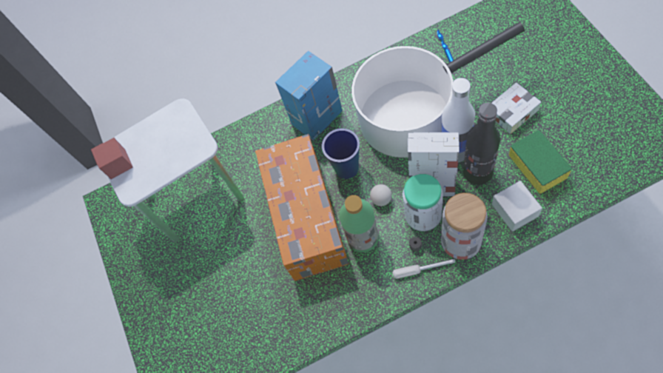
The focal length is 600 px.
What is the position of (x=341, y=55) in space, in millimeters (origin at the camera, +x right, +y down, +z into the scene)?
(37, -490, 2239)

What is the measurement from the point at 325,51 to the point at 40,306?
4.395ft

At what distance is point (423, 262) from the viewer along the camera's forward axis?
1.147 m

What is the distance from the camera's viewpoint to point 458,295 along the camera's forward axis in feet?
5.886

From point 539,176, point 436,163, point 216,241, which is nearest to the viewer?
point 436,163

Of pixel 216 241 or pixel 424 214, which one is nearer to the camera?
pixel 424 214

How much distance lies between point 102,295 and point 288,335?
1.077 meters

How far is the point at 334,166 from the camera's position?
1191mm

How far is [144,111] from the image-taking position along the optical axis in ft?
7.419

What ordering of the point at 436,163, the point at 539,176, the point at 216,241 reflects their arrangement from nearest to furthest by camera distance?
the point at 436,163
the point at 539,176
the point at 216,241

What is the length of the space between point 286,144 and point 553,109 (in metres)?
0.562

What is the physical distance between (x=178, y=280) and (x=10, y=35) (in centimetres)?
108.6

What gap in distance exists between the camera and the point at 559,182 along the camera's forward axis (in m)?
1.173

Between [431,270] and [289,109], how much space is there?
438 millimetres

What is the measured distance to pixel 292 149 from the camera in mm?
1180

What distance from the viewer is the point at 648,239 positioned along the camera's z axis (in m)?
1.784

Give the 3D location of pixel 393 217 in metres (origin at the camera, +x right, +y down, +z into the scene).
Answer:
(0.124, 0.061, 1.195)

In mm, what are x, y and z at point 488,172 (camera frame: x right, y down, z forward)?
(302, -28, 1152)

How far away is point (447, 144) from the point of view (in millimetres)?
1038

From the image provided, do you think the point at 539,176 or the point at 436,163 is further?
the point at 539,176

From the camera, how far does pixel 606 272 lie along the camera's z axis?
1.760 metres

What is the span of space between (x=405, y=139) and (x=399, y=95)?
0.558ft

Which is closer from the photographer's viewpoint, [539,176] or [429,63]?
[539,176]
